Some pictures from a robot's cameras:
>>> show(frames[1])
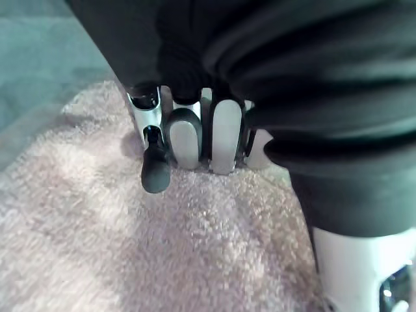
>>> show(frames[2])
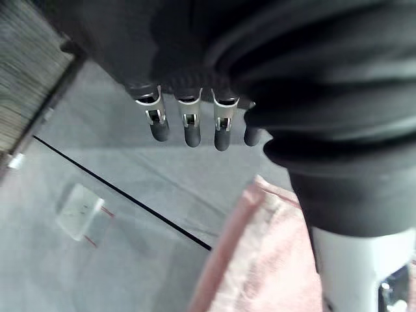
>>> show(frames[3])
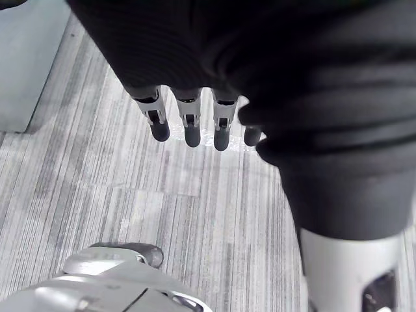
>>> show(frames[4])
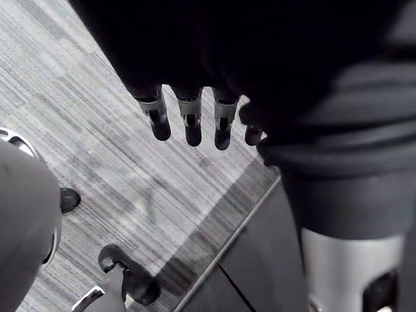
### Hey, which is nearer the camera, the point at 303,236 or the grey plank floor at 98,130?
the point at 303,236

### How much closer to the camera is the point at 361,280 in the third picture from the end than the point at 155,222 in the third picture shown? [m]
0.524 m

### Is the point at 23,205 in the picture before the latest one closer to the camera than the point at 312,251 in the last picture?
no

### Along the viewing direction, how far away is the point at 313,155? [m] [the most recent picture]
~0.061 m

